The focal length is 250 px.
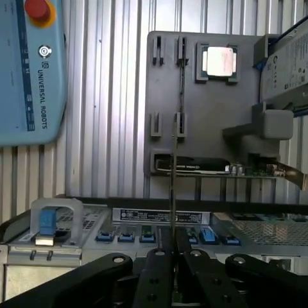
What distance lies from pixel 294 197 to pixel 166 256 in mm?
366

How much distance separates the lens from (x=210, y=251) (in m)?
0.22

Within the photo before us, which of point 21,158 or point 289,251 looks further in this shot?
point 21,158

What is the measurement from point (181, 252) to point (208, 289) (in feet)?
0.11

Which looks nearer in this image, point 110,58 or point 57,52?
point 57,52

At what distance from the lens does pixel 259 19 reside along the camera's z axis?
0.39 meters

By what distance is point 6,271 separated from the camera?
0.697 feet

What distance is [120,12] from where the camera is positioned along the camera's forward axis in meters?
0.38

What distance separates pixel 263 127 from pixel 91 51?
0.899 ft

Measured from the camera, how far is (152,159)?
0.34 meters

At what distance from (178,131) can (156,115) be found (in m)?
0.04

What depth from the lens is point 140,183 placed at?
0.38 m

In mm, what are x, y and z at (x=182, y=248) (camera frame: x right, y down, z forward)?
(13, 44, 116)

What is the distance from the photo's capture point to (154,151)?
34.6 centimetres

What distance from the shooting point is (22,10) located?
0.34 m

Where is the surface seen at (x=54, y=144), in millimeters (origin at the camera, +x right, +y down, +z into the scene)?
(-150, -14, 378)

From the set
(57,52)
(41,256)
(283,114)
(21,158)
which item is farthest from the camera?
(21,158)

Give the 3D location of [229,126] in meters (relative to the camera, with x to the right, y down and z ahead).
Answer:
(0.114, -0.041, 0.382)

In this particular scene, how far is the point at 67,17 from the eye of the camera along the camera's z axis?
379mm

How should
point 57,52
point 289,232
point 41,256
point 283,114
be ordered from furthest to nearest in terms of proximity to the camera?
point 57,52
point 289,232
point 283,114
point 41,256

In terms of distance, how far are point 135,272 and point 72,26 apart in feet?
1.27

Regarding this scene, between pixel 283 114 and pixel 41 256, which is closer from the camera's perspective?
pixel 41 256

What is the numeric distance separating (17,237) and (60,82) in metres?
0.21
